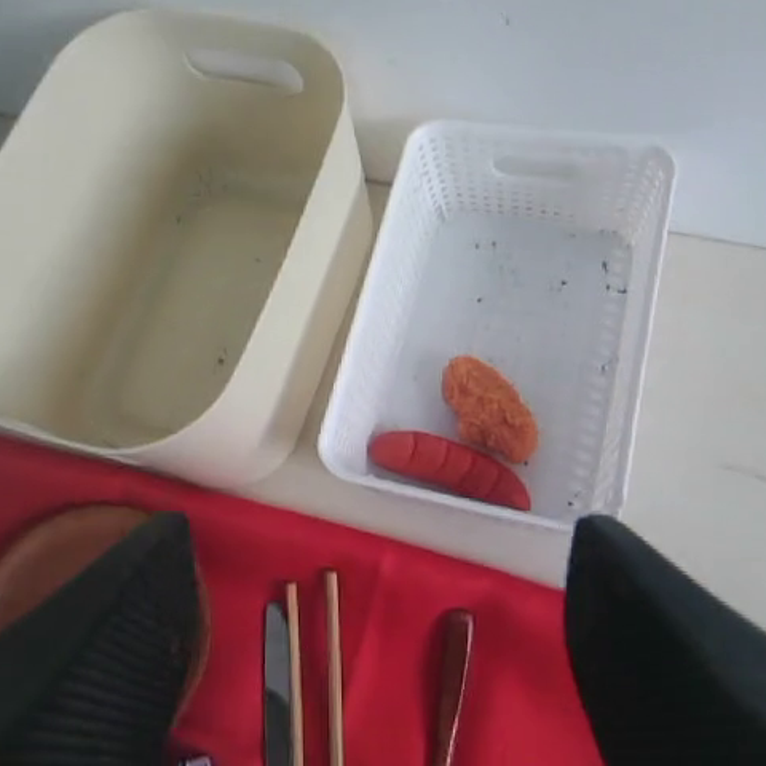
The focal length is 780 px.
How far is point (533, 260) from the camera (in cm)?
49.4
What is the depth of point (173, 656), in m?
0.107
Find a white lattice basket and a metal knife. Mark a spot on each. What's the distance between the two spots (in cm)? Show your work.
White lattice basket: pixel (521, 238), depth: about 50.1 cm
Metal knife: pixel (276, 631), depth: about 44.0 cm
Gap in the image plane: about 27.1 cm
Depth gap = 50.1 - 44.0 = 6.1 cm
Straight-line distance = sqrt(gap in the image plane^2 + depth gap^2) = sqrt(27.1^2 + 6.1^2) = 27.8 cm
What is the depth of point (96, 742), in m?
0.082
